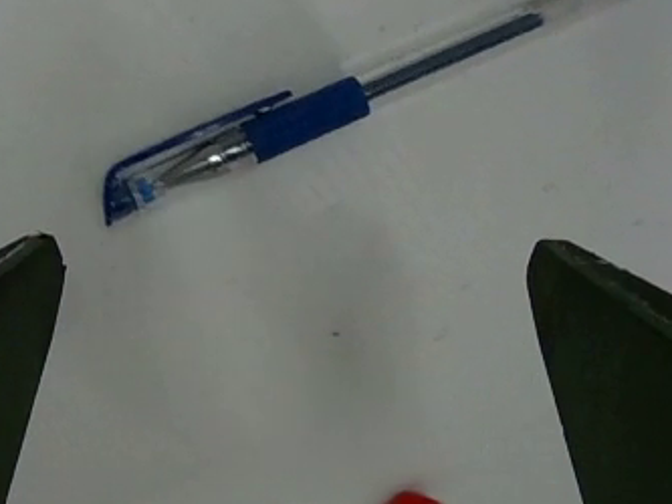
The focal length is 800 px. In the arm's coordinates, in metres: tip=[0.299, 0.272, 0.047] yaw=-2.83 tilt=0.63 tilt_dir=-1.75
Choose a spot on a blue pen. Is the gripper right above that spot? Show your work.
Blue pen: pixel (249, 136)
Spot straight below the gripper: (233, 177)
Error right in the image ≈ 0.003 m
Error up in the image ≈ 0.010 m
Image right, in the arm's axes = (cos(yaw), sin(yaw)) = (cos(-2.83), sin(-2.83)) = (-0.952, -0.307)
Image up, in the arm's axes = (-sin(yaw), cos(yaw)) = (0.307, -0.952)
Move = error right * image right + error up * image up = 0.003 * (-0.952, -0.307) + 0.010 * (0.307, -0.952) = (0.000, -0.010) m
Target = tip + move = (0.299, 0.272) + (0.000, -0.010) = (0.299, 0.262) m
Distance to move = sqrt(0.000^2 + (-0.010)^2) = 0.010 m
Lined up (within 0.02 m)? 0.010 < 0.02, so yes
